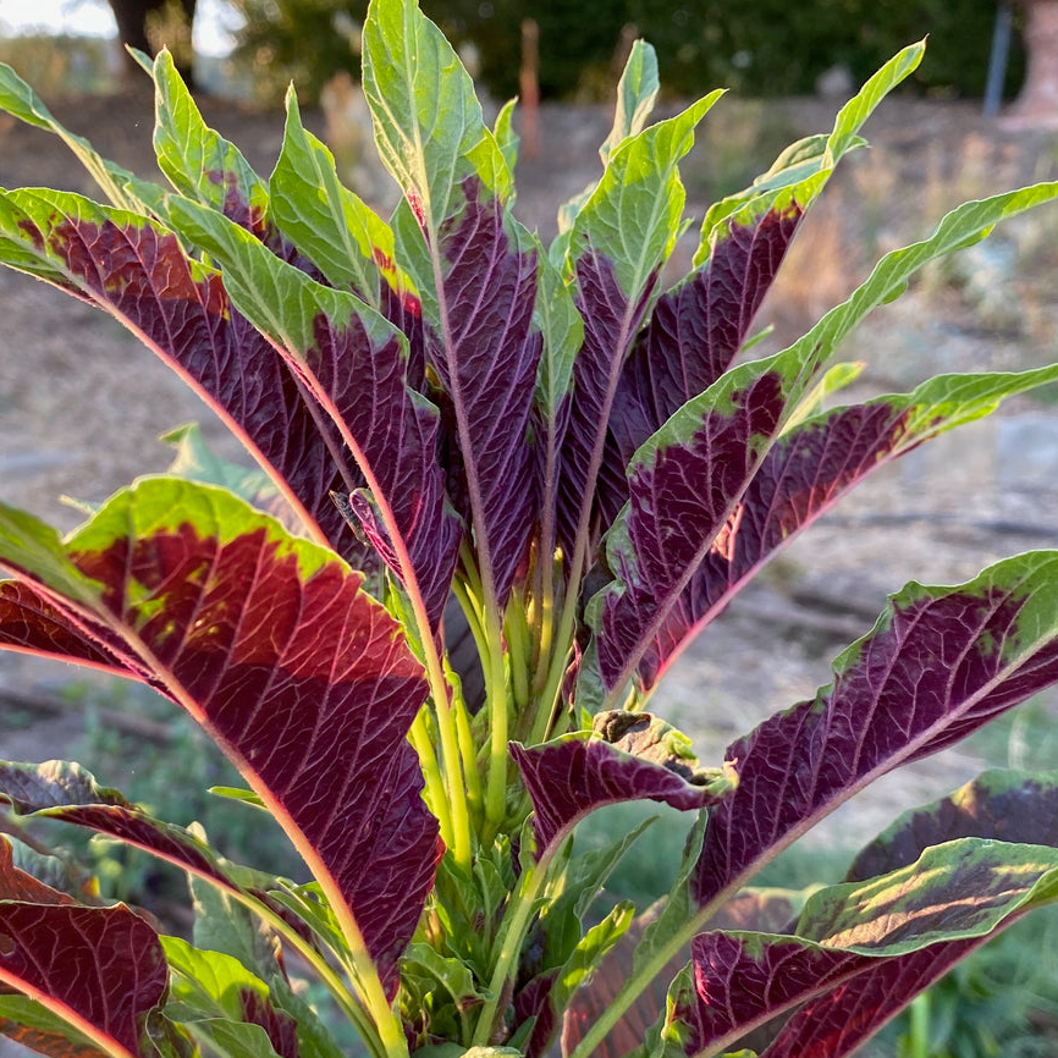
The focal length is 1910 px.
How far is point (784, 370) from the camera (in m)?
0.45
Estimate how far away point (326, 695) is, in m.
0.43
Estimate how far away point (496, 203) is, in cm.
47.0
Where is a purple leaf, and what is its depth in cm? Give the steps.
Location: (247, 677)
Opposite edges: (71, 536), (440, 847)
Size in the image = √((440 - 71)² + (847 - 536)²) = 483 px
Real size ≈ 10.6 cm
Distance = focal length × real size / size in the image = 1910 × 10.6 / 483 = 41.9 cm
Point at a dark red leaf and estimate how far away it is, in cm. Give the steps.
Location: (489, 375)
Opposite edges: (474, 175), (506, 598)
Size in the image = √((506 - 474)² + (598 - 175)²) = 424 px
Real size ≈ 10.6 cm
Distance = focal length × real size / size in the image = 1910 × 10.6 / 424 = 47.8 cm
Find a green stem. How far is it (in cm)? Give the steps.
Location: (445, 742)
Opposite edges: (418, 600), (466, 868)
Size in the image = √((466 - 418)² + (868 - 600)²) = 272 px
Real size ≈ 7.2 cm
Distance = focal length × real size / size in the image = 1910 × 7.2 / 272 = 50.6 cm
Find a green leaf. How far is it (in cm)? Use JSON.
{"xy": [892, 284], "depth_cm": 44.6}
